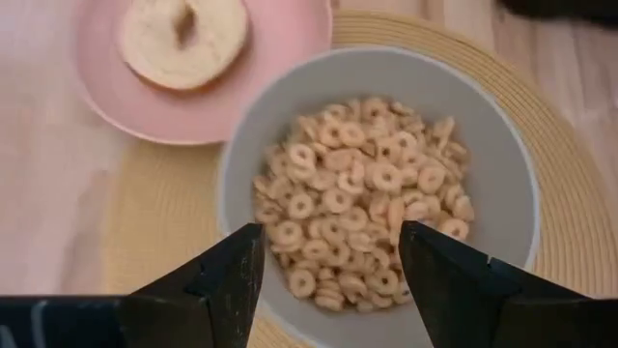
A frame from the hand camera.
<question>Position of the cereal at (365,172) w.r.t. the fingertips, camera axes x right, y up, z backward, in centimetres.</question>
<answer>(2.2, 2.0, -6.2)</answer>
